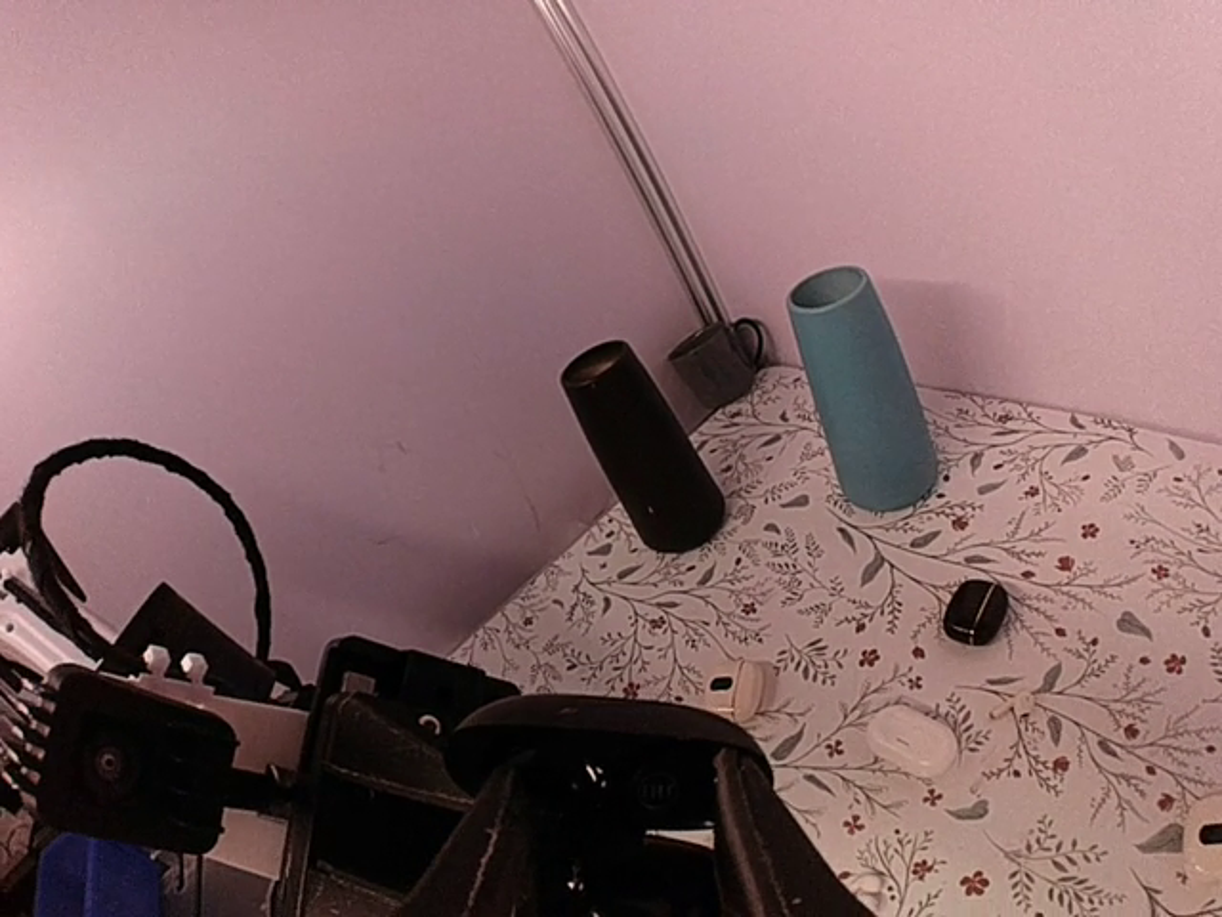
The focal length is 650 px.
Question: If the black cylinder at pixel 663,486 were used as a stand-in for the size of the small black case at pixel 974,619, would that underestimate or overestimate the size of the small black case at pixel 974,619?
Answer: overestimate

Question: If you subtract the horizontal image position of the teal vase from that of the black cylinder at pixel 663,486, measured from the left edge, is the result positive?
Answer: no

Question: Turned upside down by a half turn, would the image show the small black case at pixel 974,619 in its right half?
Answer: no

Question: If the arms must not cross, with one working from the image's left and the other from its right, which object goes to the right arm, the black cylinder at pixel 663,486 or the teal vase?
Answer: the teal vase

